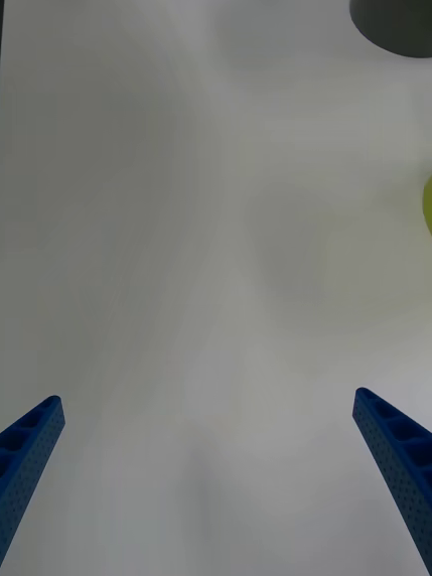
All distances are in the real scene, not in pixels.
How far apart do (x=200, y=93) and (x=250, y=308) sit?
265mm

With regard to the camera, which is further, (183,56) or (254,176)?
(183,56)

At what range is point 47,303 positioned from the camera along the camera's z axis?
0.342 m

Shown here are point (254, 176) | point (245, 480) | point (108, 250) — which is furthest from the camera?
point (254, 176)

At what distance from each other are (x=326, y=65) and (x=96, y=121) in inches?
11.38

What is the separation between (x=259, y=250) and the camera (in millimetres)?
384

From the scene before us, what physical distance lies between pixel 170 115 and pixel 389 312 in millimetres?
309

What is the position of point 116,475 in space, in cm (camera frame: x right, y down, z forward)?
(-7.6, 14.4, 29.9)

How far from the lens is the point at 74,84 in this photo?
1.447 feet

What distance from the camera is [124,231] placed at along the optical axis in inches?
14.85

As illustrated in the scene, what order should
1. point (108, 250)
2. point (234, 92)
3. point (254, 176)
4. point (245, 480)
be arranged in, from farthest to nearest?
1. point (234, 92)
2. point (254, 176)
3. point (108, 250)
4. point (245, 480)

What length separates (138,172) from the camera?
0.404 m

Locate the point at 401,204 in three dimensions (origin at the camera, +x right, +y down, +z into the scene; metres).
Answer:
(0.195, -0.087, 0.416)

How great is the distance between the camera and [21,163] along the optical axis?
1.289 feet

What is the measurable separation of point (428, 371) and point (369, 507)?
0.416 ft

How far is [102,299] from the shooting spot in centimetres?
35.0

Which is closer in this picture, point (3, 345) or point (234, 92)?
point (3, 345)

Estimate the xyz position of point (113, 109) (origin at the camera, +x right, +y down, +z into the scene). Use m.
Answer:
(-0.113, -0.197, 0.432)

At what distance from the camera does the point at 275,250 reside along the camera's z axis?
15.17 inches

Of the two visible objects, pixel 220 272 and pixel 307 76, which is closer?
pixel 220 272

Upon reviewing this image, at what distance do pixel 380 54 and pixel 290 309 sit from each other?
0.372m

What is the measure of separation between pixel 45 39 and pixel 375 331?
49.3cm

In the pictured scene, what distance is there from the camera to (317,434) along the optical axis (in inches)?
12.74
